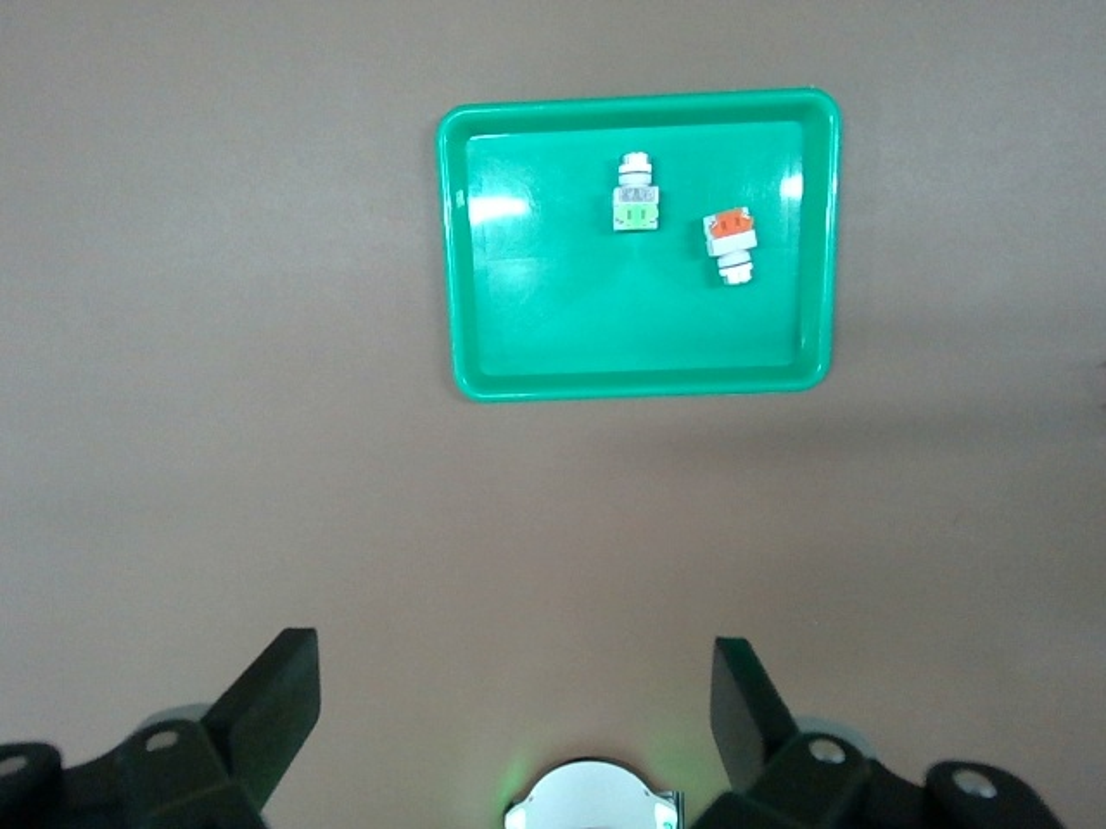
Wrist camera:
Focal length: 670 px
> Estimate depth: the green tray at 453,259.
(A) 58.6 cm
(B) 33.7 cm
A
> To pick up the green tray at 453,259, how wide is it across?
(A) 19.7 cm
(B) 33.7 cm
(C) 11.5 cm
B
